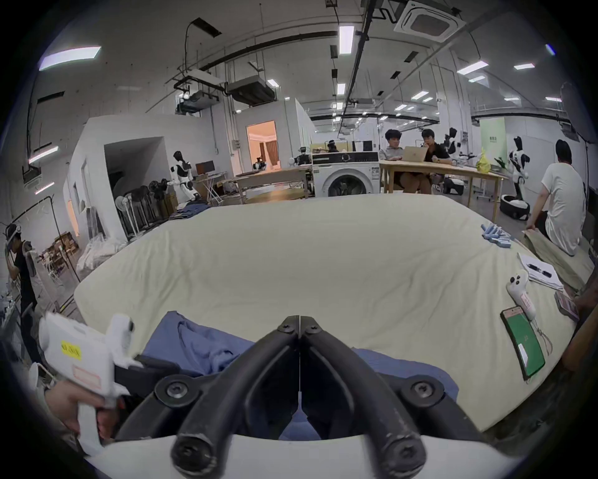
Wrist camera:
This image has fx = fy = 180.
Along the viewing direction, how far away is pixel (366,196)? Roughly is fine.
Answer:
The depth is 99 cm.
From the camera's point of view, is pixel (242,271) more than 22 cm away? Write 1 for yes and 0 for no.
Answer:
1
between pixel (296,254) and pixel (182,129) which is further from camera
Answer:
It would be pixel (182,129).
